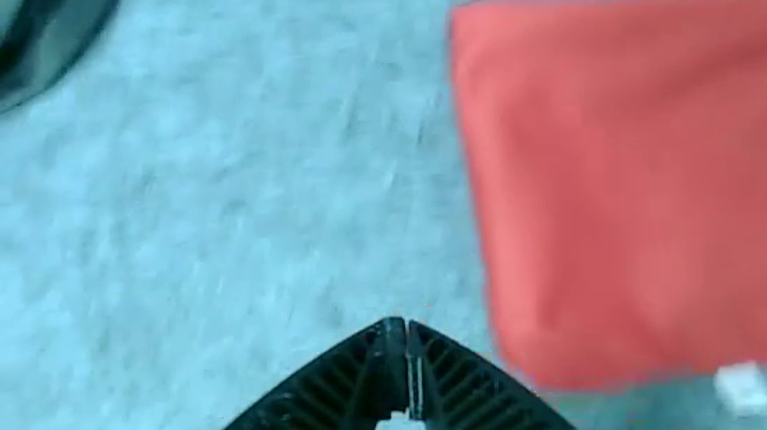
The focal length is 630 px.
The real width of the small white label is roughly 1.9 cm.
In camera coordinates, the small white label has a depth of 26.3 cm.
